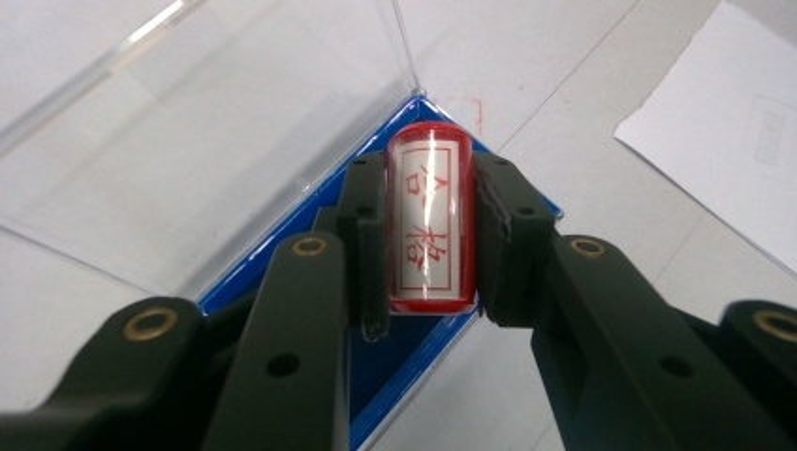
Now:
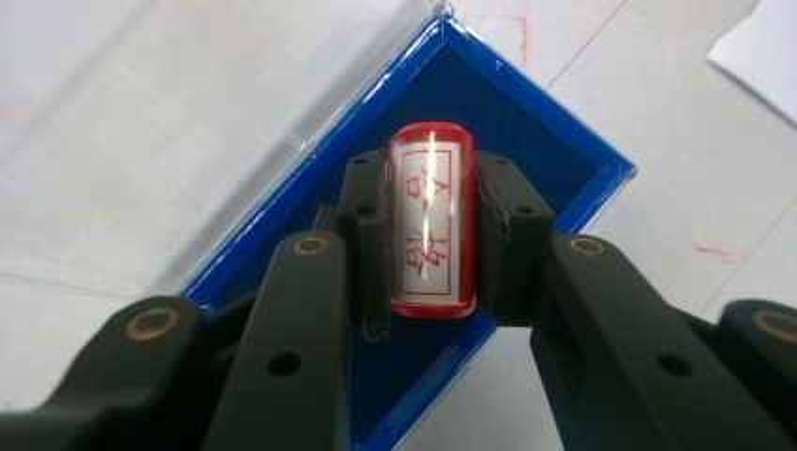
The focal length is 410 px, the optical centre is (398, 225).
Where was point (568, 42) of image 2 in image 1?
[512, 119]
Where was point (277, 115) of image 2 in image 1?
[286, 164]
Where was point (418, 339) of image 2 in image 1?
[394, 341]
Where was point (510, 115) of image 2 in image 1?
hidden
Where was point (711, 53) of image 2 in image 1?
[616, 132]
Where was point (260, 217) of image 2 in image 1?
[271, 240]
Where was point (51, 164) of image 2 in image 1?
[94, 196]
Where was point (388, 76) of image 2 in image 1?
[375, 137]
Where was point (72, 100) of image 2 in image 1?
[118, 146]
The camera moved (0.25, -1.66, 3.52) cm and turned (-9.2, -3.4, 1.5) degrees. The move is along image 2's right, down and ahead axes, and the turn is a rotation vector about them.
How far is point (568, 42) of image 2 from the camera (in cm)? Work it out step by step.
In image 1: (512, 119)
Lens distortion: small
With the camera's turn undone = (512, 119) rotated by (9.2, 3.4, -1.5) degrees = (542, 39)
Shift in x = 542 − 568 = -26 px
Pixels from centre = 542 − 398 = 144 px
Depth = (focal length × move right − pixels from centre × move ahead) / shift = (410 × 0.25 − 144 × 3.52) / (-26) = (102.5 − 506.88) / (-26) = -404.38 / (-26) = 15.6 cm
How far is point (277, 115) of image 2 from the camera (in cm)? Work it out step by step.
In image 1: (286, 164)
Lens distortion: small
With the camera's turn undone = (286, 164) rotated by (9.2, 3.4, -1.5) degrees = (306, 99)
Shift in x = 306 − 277 = 29 px
Pixels from centre = 306 − 398 = -92 px
Depth = (focal length × move right − pixels from centre × move ahead) / shift = (410 × 0.25 − (-92) × 3.52) / 29 = (102.5 − (-323.84)) / 29 = 426.34 / 29 = 14.7 cm
